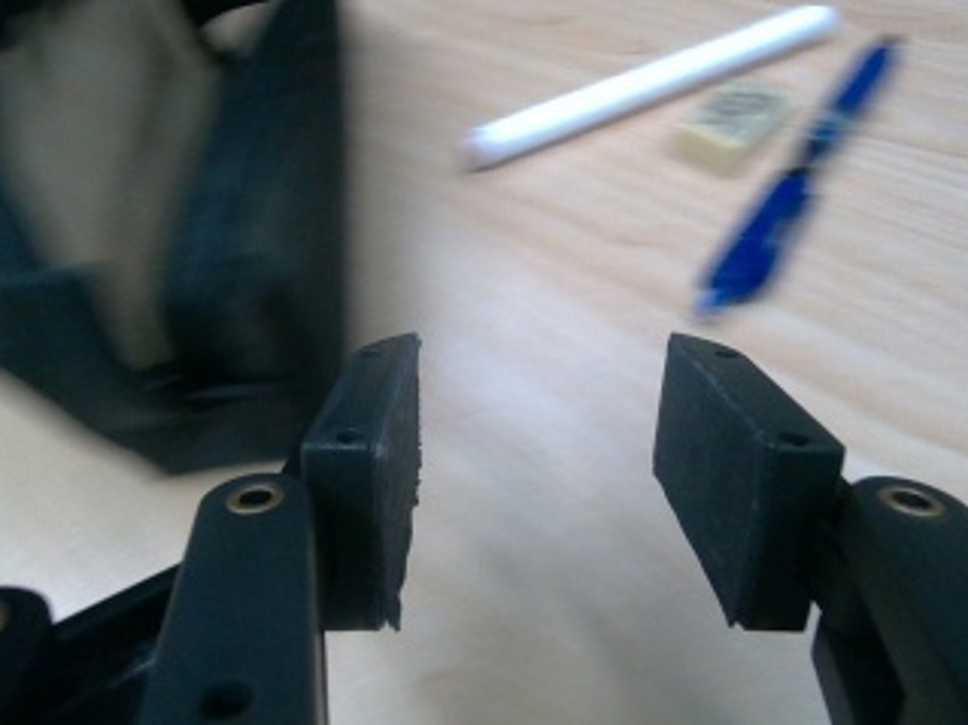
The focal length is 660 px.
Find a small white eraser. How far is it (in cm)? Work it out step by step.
Location: (729, 125)
Opposite edges: (695, 160), (770, 85)
Apparent span = sqrt((770 - 695)**2 + (160 - 85)**2) = 106 px
Physical span ~ 3.6 cm
Distance from the camera = focal length * physical span / apparent span = 660 * 3.6 / 106 = 22.4 cm
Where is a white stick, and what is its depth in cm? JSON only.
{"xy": [496, 141], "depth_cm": 21.7}
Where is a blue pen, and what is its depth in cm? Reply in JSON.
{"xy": [748, 262], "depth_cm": 17.9}
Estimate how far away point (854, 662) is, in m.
0.064
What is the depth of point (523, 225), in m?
0.208
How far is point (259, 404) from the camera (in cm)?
14.8
